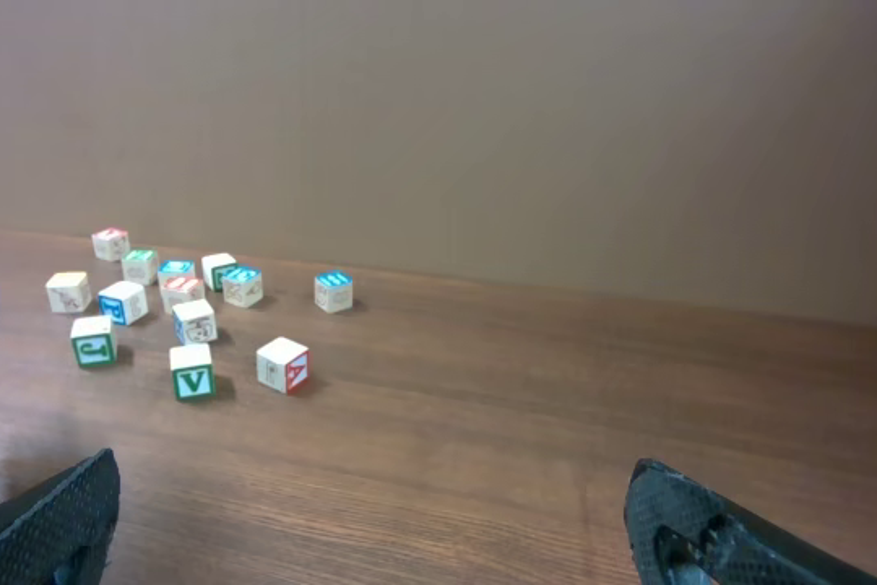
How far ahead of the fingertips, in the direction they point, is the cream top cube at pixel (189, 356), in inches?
~10.6 in
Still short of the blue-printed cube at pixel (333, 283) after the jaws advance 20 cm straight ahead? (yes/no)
yes
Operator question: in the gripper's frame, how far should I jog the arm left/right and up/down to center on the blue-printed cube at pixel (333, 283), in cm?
4.2 cm left and 14.0 cm down
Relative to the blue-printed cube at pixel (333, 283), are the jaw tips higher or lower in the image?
lower
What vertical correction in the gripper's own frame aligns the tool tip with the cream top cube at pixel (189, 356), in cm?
13.9 cm down
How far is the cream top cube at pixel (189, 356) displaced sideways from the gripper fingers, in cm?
14.1 cm left
